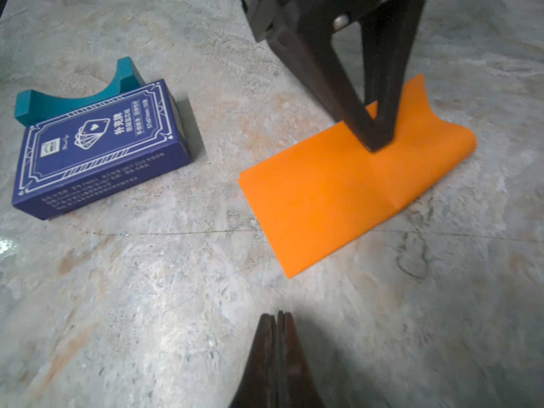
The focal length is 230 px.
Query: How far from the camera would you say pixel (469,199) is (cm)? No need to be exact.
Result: 12
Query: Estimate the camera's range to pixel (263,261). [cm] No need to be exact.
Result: 11
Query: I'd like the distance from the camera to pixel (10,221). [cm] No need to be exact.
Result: 14
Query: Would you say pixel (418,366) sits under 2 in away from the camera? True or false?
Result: False
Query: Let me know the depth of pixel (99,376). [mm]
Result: 100
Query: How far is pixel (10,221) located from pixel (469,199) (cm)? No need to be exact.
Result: 26
